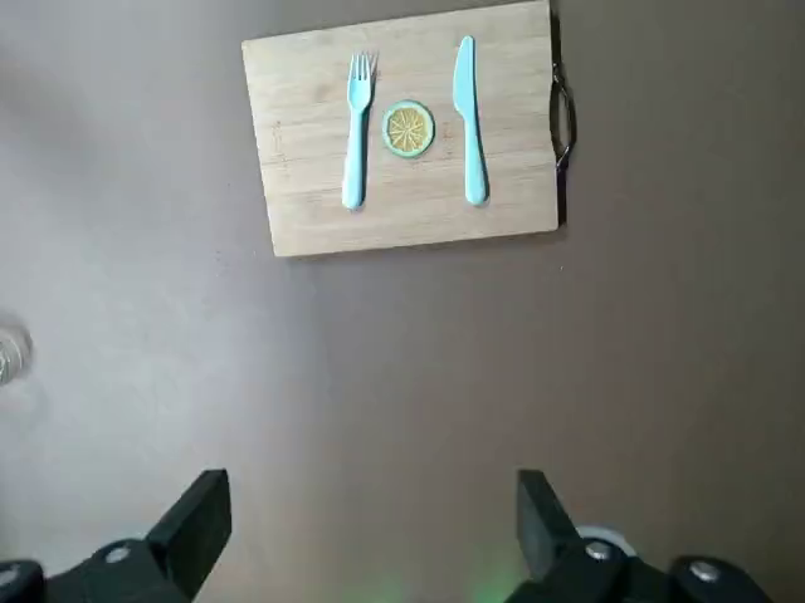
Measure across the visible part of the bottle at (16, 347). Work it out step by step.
Physical size ~ 7.3 cm
Opposite edges: (16, 325), (16, 377)
Size in the image = 377 - 325 = 52 px
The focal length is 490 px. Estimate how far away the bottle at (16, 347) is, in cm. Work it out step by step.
Depth = focal length * physical size / size in the image = 490 * 7.3 / 52 = 68.8 cm
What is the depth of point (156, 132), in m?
0.57
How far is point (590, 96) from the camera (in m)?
0.53
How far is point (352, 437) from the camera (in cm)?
64.1
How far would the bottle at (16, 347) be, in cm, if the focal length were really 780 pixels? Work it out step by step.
Depth = focal length * physical size / size in the image = 780 * 7.3 / 52 = 109.5 cm
